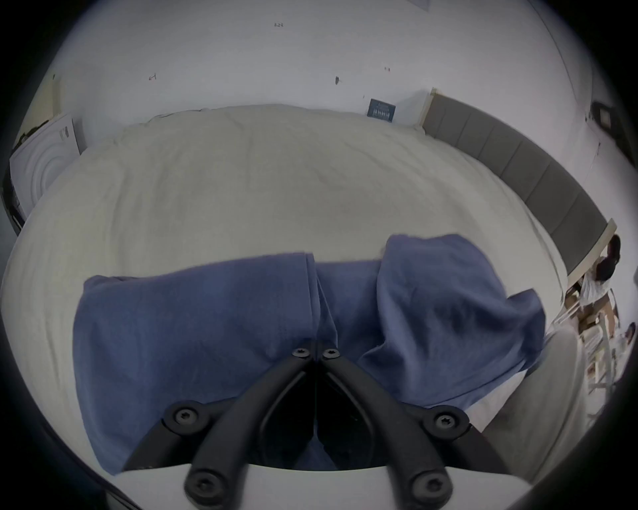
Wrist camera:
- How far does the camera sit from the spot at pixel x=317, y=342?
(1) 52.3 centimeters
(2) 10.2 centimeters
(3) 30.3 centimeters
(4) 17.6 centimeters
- 2
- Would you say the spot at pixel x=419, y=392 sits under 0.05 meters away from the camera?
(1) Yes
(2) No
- 2
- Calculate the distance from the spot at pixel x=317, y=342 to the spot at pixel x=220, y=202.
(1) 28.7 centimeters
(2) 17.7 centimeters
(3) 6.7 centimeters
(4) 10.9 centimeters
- 2
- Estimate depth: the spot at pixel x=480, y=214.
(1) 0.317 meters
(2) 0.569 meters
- 1
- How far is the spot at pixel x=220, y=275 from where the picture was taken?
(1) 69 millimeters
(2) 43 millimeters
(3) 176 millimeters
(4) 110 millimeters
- 4
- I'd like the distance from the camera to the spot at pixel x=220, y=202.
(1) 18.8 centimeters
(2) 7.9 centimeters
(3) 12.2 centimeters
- 1
